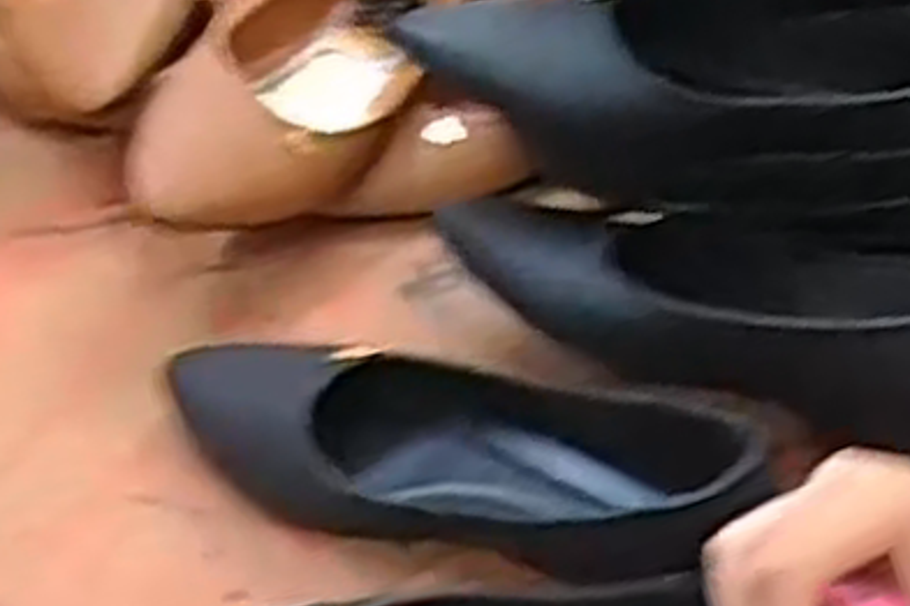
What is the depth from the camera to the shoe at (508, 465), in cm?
62.6
